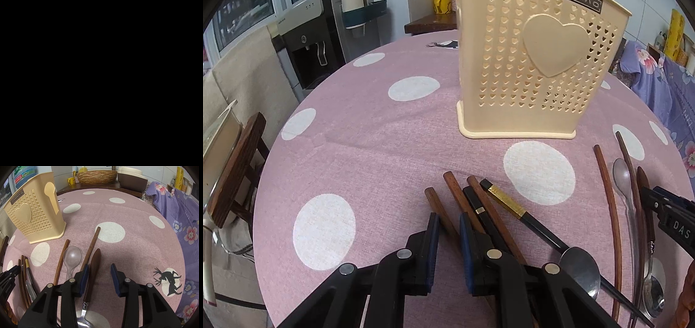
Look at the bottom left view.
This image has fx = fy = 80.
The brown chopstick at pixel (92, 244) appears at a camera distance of one hundred fifty-five millimetres.
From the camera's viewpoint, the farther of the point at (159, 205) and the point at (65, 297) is the point at (159, 205).
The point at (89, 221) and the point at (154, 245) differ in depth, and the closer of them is the point at (154, 245).
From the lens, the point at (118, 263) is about one hundred thirty-two millimetres away.
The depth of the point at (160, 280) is one hundred five millimetres.
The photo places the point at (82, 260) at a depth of one hundred thirty-eight millimetres.
